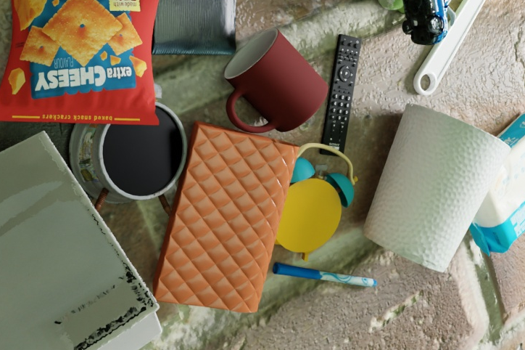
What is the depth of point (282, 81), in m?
0.647
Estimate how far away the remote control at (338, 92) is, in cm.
77.0
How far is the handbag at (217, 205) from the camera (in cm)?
67.3
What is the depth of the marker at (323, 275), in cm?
77.5
